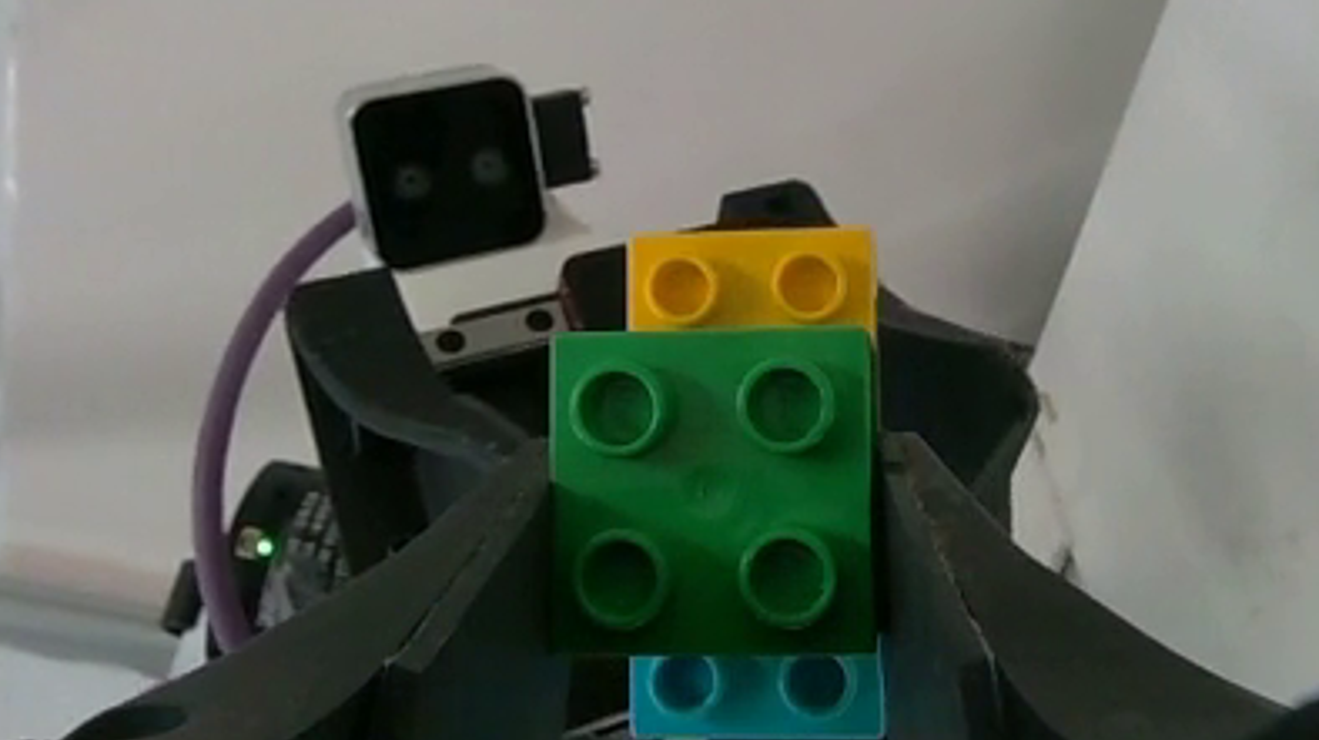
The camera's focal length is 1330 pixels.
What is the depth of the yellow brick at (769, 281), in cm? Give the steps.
True span ~ 2.9 cm
Endpoints: (631, 281), (875, 281)
Apparent span = 875 - 631 = 244 px
Depth = focal length * true span / apparent span = 1330 * 2.9 / 244 = 15.8 cm
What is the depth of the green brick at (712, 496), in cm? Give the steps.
True span ~ 3.2 cm
Endpoints: (710, 331), (715, 652)
Apparent span = sqrt((715 - 710)**2 + (652 - 331)**2) = 321 px
Depth = focal length * true span / apparent span = 1330 * 3.2 / 321 = 13.3 cm
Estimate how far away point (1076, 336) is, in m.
0.646
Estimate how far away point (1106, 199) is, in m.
0.643
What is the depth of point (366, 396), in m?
0.236
